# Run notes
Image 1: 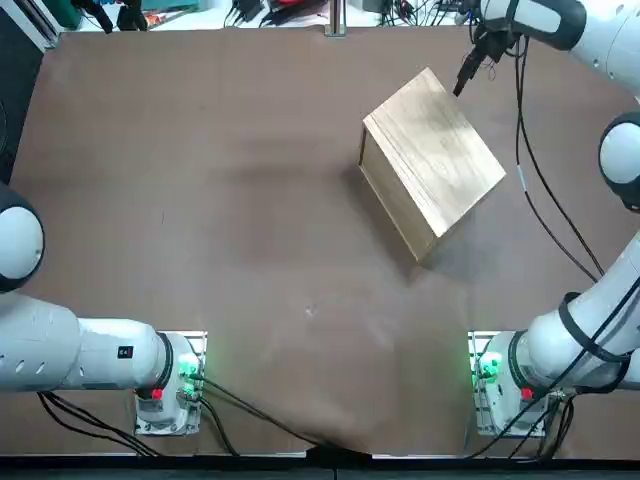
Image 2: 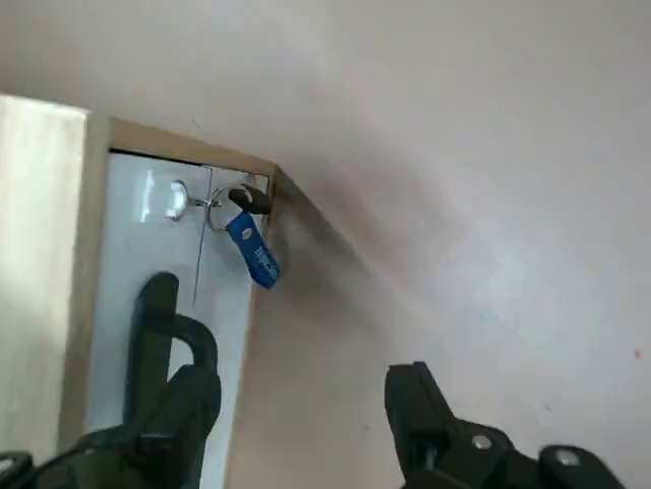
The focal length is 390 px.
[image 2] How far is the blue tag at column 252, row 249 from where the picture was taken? ~24.9 cm
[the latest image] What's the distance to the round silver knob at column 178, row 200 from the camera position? ~18.2 cm
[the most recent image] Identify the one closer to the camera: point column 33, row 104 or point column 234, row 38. point column 33, row 104
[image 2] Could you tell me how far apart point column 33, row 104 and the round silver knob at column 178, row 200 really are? ~6.5 cm
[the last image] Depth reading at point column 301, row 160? ~32.6 cm
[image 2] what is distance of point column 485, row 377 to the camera ~31.9 cm
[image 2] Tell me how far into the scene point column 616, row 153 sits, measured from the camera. ~28.4 cm
